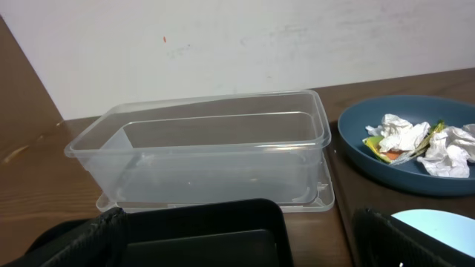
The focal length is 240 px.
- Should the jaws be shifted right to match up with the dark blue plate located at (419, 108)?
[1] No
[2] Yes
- 2
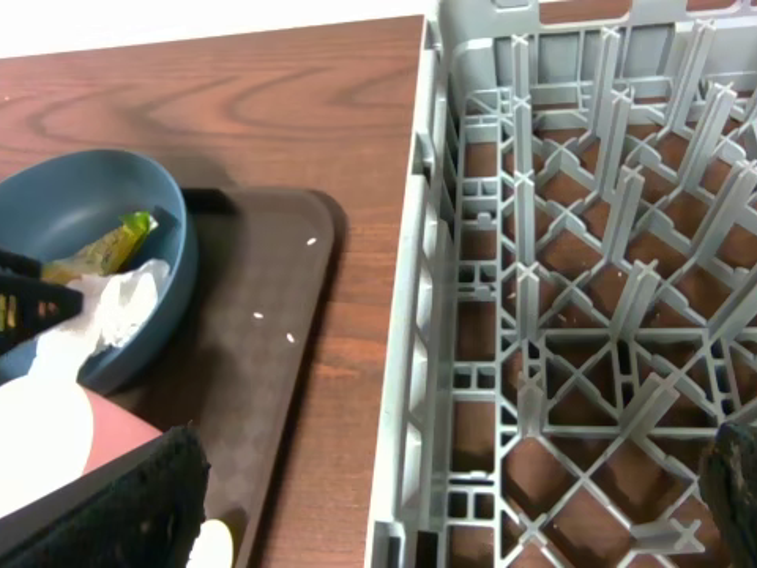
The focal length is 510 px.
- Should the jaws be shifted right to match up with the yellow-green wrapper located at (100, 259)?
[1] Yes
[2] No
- 2
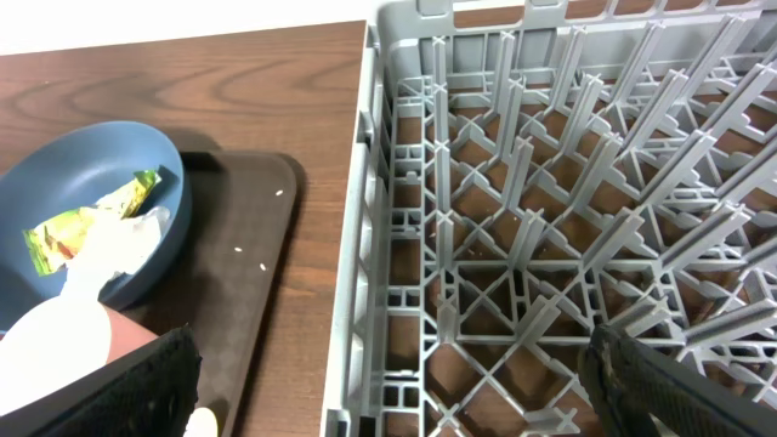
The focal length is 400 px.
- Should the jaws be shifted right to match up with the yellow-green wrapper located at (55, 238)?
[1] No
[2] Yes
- 1
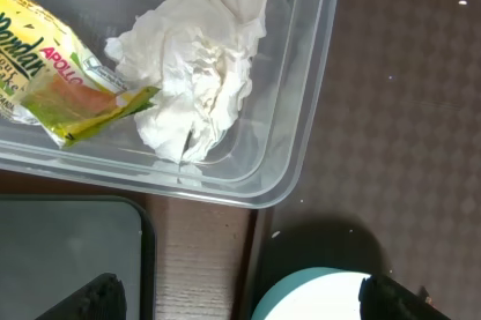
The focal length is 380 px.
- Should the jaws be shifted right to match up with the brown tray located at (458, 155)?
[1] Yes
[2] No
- 1
